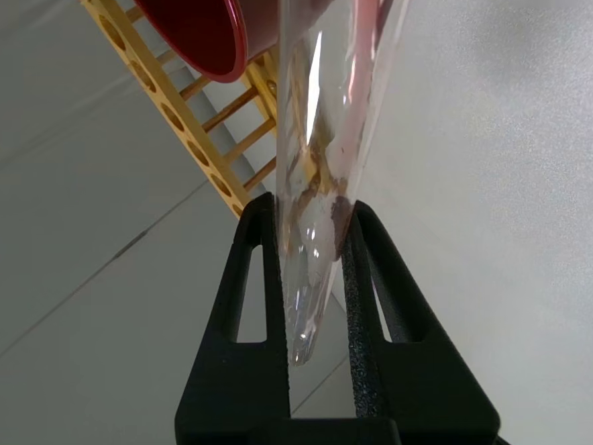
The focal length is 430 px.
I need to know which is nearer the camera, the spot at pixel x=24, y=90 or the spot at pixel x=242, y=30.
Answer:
The nearer one is the spot at pixel x=242, y=30.
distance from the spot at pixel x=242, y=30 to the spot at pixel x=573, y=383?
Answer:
They're about 33.0cm apart.
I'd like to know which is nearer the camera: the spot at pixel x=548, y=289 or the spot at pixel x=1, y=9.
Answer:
The spot at pixel x=548, y=289, it seems.
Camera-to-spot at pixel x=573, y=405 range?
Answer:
Around 33.6cm.
